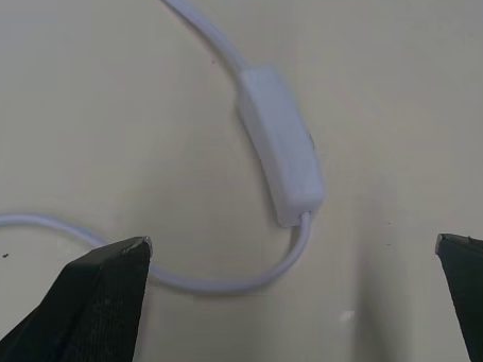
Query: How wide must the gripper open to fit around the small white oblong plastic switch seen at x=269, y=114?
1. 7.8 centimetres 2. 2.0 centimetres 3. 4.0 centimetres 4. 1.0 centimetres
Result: 2
